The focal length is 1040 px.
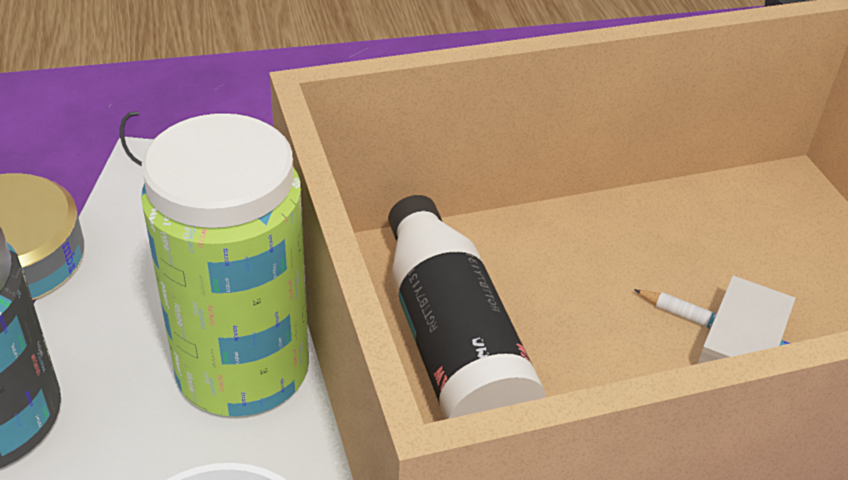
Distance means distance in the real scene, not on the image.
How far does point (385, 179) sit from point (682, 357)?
20.1 cm

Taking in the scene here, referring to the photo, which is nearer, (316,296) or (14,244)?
(316,296)

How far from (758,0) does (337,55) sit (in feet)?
5.437

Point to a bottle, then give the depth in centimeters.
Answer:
(456, 315), 53.3 centimeters

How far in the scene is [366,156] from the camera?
609 mm

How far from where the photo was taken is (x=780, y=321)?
0.576 meters

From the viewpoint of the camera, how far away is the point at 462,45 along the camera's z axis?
81.3 cm

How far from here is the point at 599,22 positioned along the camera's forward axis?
84.7 centimetres

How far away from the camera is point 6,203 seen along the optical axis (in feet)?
1.992

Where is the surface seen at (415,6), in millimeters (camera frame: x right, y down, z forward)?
(-17, -479, 2138)

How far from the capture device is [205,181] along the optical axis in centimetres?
45.4

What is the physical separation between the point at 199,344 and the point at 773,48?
39.3cm

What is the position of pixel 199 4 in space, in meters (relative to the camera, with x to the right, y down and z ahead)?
(-0.454, -0.476, 2.108)

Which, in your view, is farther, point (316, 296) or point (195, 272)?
point (316, 296)

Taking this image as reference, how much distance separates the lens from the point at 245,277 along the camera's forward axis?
0.473m

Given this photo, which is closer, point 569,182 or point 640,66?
point 640,66

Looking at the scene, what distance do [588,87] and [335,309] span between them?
0.770ft

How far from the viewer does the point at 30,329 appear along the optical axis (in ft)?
1.610
